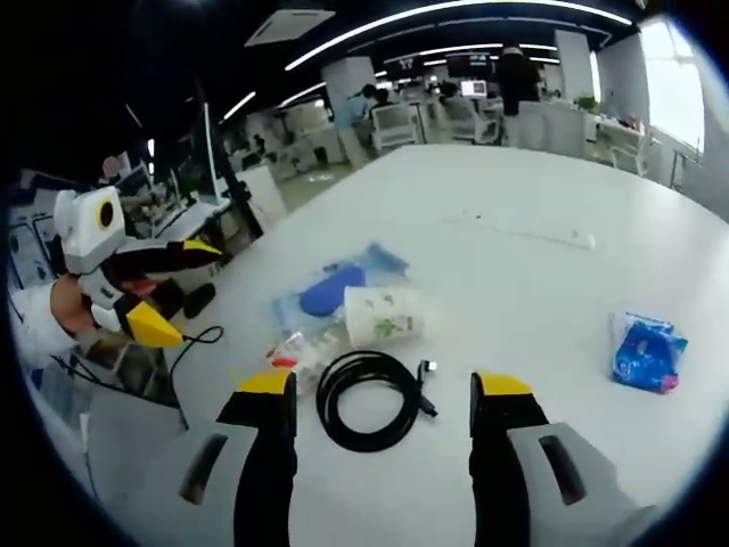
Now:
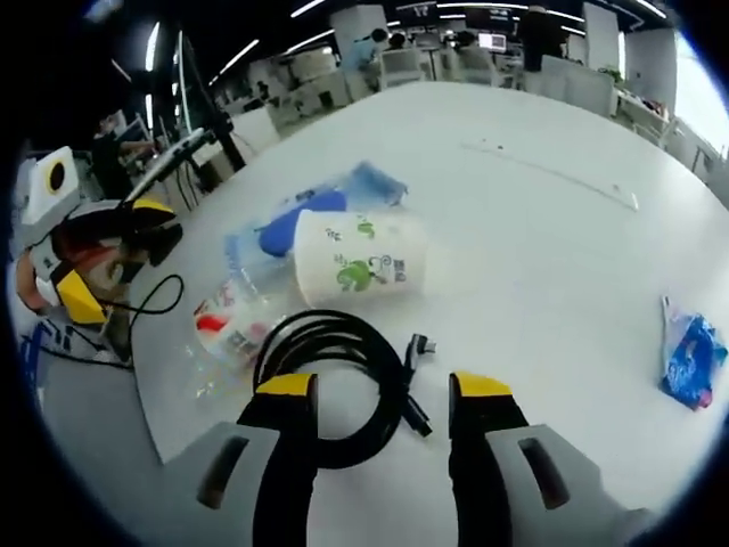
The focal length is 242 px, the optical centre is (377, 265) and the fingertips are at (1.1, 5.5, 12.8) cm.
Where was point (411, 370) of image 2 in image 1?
[421, 382]
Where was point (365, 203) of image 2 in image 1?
[379, 276]
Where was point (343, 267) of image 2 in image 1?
[377, 323]
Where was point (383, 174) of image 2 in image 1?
[391, 254]
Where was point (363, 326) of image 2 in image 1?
[388, 358]
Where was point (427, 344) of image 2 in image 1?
[430, 366]
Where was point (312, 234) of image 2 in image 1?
[356, 304]
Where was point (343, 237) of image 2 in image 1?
[375, 305]
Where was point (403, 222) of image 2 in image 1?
[410, 291]
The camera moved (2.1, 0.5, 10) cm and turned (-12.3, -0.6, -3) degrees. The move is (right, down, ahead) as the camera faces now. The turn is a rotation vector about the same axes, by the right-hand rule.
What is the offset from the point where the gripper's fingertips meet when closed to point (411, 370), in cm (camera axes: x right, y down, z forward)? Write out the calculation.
Same point in image 1: (421, 382)
Lens distortion: too large to triangulate
Depth: about 13.3 cm
Right of the camera: about 2.0 cm
Down from the camera: about 6.3 cm
From the fingertips = (right, down, depth) - fingertips = (2.0, 6.3, 13.3) - (1.1, 5.5, 12.8) = (0.9, 0.8, 0.5) cm
If I closed now, would that point be between the fingertips? maybe
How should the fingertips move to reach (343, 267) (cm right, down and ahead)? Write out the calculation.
Same point in image 1: (377, 323)
Lens distortion: small
Corrected for the turn = (377, 323) rotated by (12.3, 0.6, 3) degrees = (378, 270)
Shift in x = 378 - 343 = 35 px
Pixels from centre = 378 - 377 = 1 px
Depth = (focal length * move right - pixels from centre * move ahead) / shift = (242 * 2.1 - 1 * 10) / 35 = (508.2 - 10) / 35 = 498.2 / 35 = 14.2 cm
Right of the camera = (x - centre x) * depth / focal length = (343 - 377) * 14.2 / 242 = -2.0 cm
Down from the camera = (y - centre y) * depth / focal length = (267 - 265) * 14.2 / 242 = 0.1 cm
From the fingertips = (right, down, depth) - fingertips = (-2.0, 0.1, 14.2) - (1.1, 5.5, 12.8) = (-3.1, -5.4, 1.4) cm
If I closed now, would that point be between the fingertips? no
